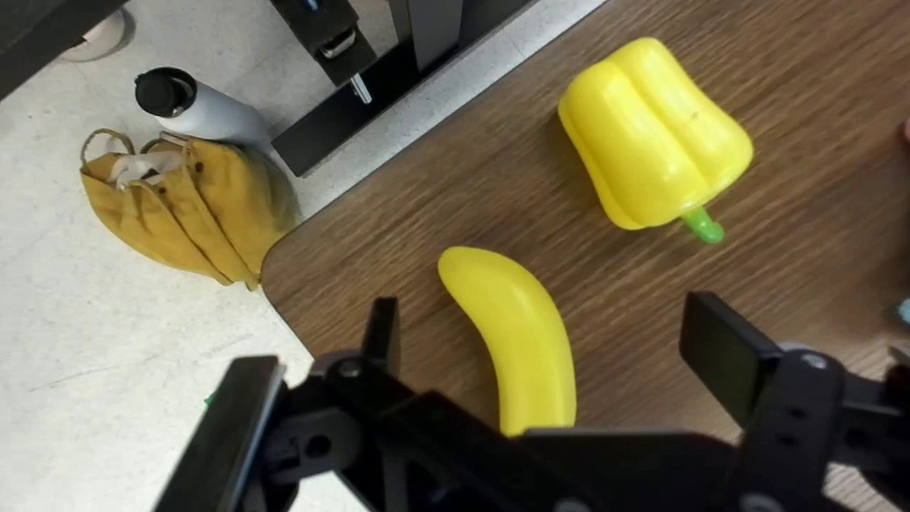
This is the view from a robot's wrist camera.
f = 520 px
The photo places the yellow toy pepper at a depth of 16.4 cm.
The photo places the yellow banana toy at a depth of 19.0 cm.
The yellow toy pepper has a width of 5.8 cm.
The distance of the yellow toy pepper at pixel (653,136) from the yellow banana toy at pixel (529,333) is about 7.9 cm.
